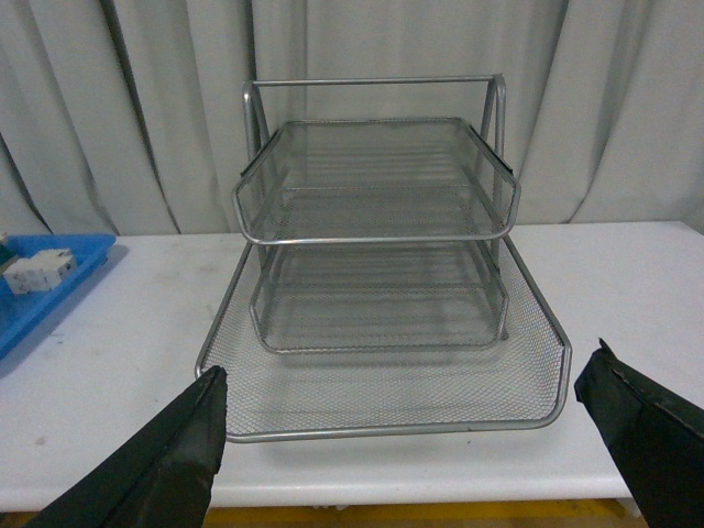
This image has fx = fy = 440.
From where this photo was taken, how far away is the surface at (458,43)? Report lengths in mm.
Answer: About 572 millimetres
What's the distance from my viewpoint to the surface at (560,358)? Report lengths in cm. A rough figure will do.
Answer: About 29 centimetres
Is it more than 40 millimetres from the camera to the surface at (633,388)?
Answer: Yes
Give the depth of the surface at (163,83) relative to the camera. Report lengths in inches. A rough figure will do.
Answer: About 24 inches
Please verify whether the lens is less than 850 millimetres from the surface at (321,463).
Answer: Yes
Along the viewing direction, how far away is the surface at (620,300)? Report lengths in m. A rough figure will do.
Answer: About 0.56 metres
